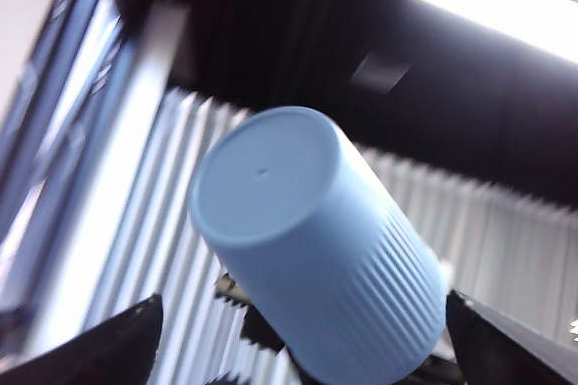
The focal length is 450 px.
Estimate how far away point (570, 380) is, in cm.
8.3
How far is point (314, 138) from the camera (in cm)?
16.0
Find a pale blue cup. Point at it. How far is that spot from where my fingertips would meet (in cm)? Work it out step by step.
Where the fingertips would meet: at (305, 307), depth ~ 13.3 cm
Pale blue cup: at (292, 209), depth ~ 14.6 cm
Forward = object depth - fingertip depth = 14.6 - 13.3 = 1.3 cm
Right of the fingertips ~ -0.4 cm
Down from the fingertips ~ -2.9 cm
Straight-line distance = sqrt(forward**2 + right**2 + down**2) = sqrt(1.3**2 + (-0.4)**2 + (-2.9)**2) = 3.2 cm
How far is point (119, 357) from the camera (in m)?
0.105
